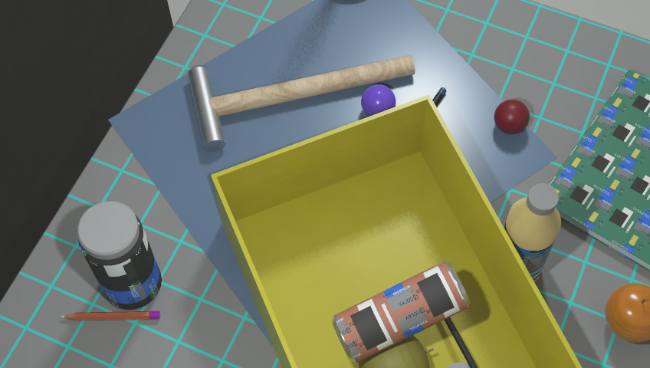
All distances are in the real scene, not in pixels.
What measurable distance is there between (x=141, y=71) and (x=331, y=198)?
679 millimetres

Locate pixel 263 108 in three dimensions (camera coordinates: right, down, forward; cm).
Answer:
(-7.7, -9.4, 128.8)

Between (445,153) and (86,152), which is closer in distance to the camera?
(445,153)

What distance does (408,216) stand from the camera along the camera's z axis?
121.1cm

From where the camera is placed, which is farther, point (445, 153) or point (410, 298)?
point (445, 153)

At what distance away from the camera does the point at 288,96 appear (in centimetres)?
127.4

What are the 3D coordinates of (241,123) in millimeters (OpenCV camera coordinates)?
(-103, -75, 1277)

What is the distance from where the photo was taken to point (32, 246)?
5.357 feet

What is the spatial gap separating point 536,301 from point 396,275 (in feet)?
0.62

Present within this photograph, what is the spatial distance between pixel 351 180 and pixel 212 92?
0.681 ft

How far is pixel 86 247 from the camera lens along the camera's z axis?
3.397 ft

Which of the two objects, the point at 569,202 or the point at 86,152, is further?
the point at 86,152

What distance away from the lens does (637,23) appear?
6.974 ft

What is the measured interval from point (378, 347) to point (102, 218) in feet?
1.01

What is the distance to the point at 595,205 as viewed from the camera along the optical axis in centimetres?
120.1

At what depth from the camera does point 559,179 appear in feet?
4.00

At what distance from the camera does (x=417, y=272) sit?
117.7cm
